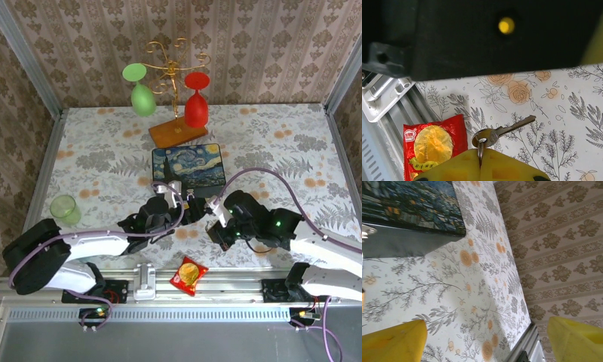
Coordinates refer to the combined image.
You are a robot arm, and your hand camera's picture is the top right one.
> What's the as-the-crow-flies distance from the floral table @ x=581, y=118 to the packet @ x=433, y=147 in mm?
187 mm.
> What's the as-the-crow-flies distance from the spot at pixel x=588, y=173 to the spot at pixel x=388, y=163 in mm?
276 mm.
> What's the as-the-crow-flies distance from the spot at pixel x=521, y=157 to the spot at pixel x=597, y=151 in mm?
82 mm.
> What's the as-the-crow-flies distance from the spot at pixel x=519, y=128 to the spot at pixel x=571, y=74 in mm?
92 mm.
